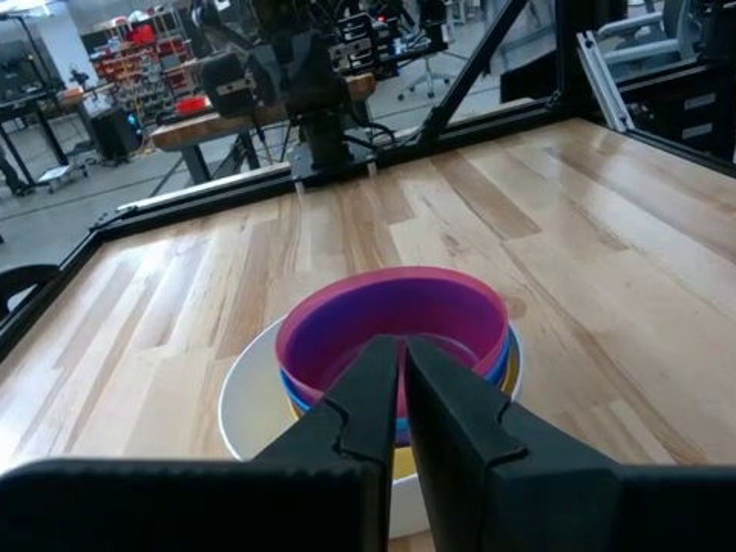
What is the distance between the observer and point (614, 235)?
433 mm

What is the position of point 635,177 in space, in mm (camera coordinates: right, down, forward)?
(279, -103, 523)

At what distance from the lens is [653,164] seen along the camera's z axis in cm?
53.8

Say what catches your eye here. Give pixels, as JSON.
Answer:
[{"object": "red-pink bowl", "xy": [397, 313]}]

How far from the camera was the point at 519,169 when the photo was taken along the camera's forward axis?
2.063ft

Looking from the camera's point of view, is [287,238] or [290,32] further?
[287,238]

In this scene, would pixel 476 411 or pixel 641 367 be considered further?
pixel 641 367

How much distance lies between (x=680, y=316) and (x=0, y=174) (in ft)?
15.660

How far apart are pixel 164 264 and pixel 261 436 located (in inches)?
18.42

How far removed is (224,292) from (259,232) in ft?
0.528

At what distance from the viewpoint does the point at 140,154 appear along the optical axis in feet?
13.005

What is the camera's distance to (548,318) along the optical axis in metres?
0.356

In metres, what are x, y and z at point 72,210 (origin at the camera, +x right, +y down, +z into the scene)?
(-2.007, -0.442, 3.305)

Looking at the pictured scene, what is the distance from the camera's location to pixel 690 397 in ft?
0.872

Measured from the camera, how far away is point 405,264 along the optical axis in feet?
1.597

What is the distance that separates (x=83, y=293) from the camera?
647 millimetres

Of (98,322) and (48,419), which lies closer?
(48,419)

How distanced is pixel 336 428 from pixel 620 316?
12.74 inches
